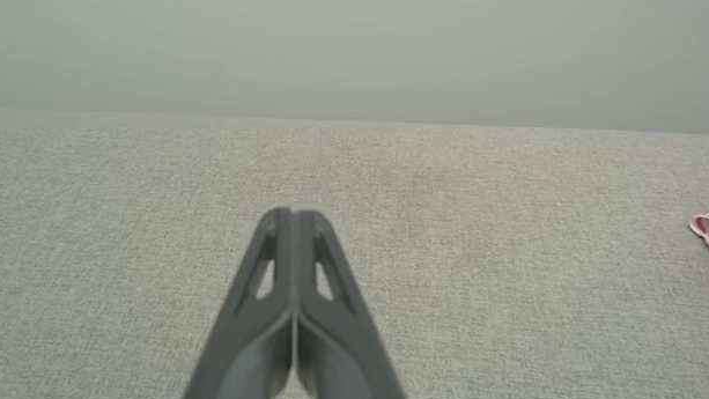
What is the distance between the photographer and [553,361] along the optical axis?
0.264 meters

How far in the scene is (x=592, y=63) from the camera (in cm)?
63.1

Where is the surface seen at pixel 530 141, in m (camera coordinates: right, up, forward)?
(0.130, 0.044, 0.448)

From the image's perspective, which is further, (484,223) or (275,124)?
(275,124)

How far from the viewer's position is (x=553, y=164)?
1.356 ft

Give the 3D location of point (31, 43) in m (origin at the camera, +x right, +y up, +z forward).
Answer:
(-0.417, 0.202, 0.679)

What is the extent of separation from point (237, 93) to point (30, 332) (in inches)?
18.87

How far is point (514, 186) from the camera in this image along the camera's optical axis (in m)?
0.382

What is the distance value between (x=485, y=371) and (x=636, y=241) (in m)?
0.139

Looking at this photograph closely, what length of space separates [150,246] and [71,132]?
18.2 cm

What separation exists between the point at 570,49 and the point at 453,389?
0.480m

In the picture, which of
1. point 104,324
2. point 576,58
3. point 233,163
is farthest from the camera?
point 576,58

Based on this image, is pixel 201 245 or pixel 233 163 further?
pixel 233 163

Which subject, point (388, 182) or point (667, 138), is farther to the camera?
point (667, 138)

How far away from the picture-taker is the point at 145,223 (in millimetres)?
324

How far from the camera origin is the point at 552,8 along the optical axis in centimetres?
59.9

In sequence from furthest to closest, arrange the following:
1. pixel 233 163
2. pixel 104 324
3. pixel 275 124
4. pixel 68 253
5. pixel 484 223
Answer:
pixel 275 124 → pixel 233 163 → pixel 484 223 → pixel 68 253 → pixel 104 324

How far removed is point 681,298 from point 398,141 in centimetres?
20.6

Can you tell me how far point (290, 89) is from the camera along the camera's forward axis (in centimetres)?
68.1

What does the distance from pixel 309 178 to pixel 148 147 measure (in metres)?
0.129

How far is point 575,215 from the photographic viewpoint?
357 mm

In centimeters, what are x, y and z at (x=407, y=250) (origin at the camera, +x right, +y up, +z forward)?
(2.8, -2.7, 31.8)

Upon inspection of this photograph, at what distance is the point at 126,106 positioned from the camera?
0.720 metres
